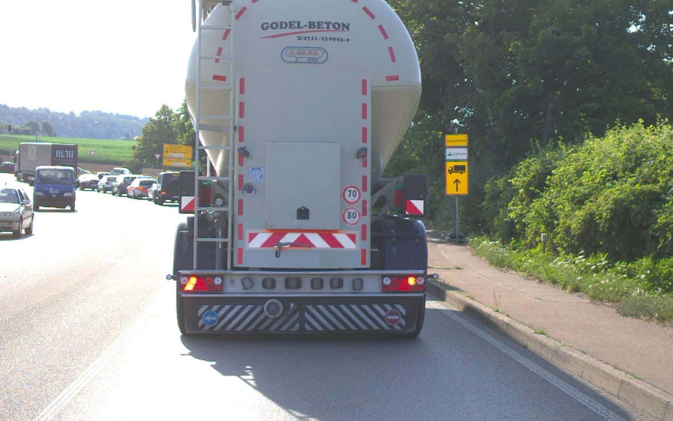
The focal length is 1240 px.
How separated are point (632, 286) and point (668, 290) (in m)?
0.45

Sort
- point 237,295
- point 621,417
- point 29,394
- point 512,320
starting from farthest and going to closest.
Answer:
1. point 512,320
2. point 237,295
3. point 29,394
4. point 621,417

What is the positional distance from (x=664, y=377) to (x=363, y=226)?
364cm

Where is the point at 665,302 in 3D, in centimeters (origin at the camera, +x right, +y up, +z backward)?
(362, -101, -1366)

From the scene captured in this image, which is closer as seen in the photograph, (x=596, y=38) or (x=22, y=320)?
(x=22, y=320)

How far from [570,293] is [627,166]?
2.93m

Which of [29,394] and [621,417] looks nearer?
[621,417]

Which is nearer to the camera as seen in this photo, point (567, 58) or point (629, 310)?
point (629, 310)

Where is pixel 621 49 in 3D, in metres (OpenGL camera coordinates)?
(7.34, 4.12, -31.89)

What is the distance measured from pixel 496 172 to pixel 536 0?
5077mm

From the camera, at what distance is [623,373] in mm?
9636

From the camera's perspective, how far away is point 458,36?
3362 centimetres

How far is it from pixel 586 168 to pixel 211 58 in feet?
37.3

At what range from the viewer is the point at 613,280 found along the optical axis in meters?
16.4

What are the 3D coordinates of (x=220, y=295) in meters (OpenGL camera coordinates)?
(-1.12, -0.81, -11.98)

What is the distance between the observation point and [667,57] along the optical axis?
111 ft

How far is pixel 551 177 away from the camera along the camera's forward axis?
84.2 ft

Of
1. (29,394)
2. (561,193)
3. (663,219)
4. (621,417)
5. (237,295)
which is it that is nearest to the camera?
(621,417)

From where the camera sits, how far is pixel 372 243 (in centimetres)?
1212

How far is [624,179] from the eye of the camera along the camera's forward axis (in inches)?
805

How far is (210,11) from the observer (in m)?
12.4

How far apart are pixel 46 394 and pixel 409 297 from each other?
13.4 feet

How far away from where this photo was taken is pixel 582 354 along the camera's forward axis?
10701 millimetres
